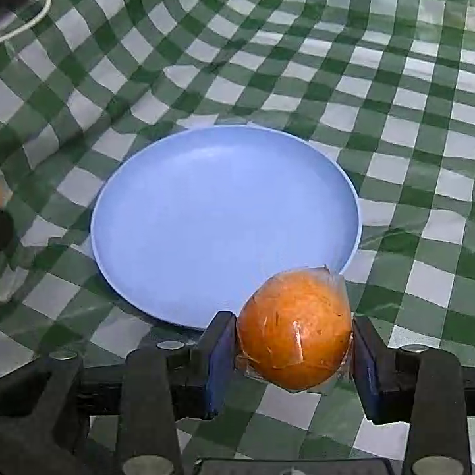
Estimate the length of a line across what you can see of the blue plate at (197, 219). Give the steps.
Actual span ≈ 20.1 cm
Opposite edges: (99, 268), (341, 169)
Span in the image = √((341 − 99)² + (268 − 169)²) = 261 px
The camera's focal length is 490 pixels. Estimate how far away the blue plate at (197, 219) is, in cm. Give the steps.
Depth = focal length × actual span ÷ span in the image = 490 × 20.1 ÷ 261 = 37.7 cm
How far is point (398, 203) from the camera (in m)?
0.406
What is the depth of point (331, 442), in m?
0.266
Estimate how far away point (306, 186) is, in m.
0.404
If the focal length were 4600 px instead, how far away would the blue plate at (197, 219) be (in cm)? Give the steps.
Depth = focal length × actual span ÷ span in the image = 4600 × 20.1 ÷ 261 = 354.3 cm
